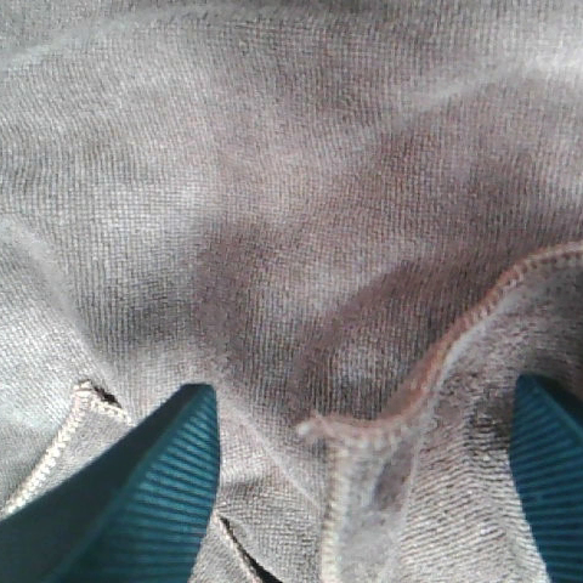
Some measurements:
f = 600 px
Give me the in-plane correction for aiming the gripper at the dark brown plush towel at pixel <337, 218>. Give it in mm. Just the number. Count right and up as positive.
-5, 32
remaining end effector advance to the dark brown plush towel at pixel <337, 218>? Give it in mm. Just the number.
36
